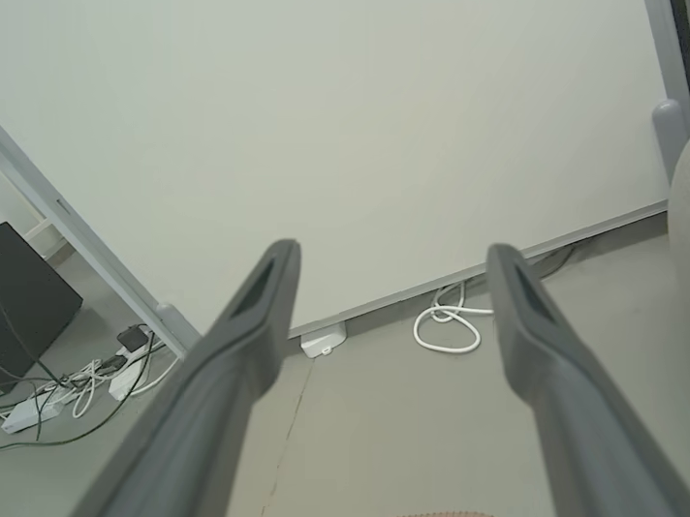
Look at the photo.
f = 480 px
As far as I can tell, point <276, 162> is 30.4 inches from the camera.
Point <79, 200> sits 34.8 inches from the camera.
Point <12, 41> appears at a camera distance of 28.6 inches.
A straight line from point <12, 41> to point <278, 450> would be 30.4 inches long.
Of point <278, 450> and point <106, 440>, the shallower in depth is point <278, 450>.
The distance between the lens and point <266, 89> is 27.8 inches.
From the viewpoint of this photo, point <651, 255> is 28.9 inches away.
As the crow flies, point <79, 200> to point <651, 255> is 39.0 inches.
